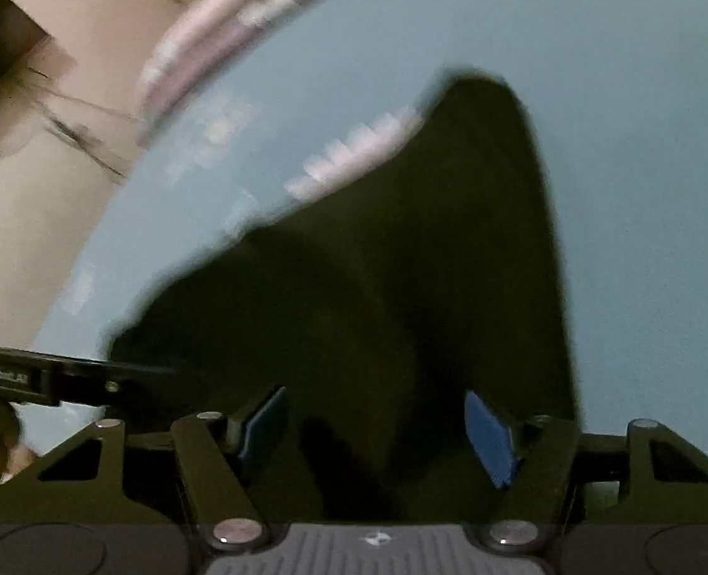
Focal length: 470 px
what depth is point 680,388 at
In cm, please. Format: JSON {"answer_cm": 13.0}
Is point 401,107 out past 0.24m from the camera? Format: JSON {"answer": true}
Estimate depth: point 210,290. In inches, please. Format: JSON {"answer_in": 11.5}
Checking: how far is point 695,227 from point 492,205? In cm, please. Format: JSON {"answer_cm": 9.5}
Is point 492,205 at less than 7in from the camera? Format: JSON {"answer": false}
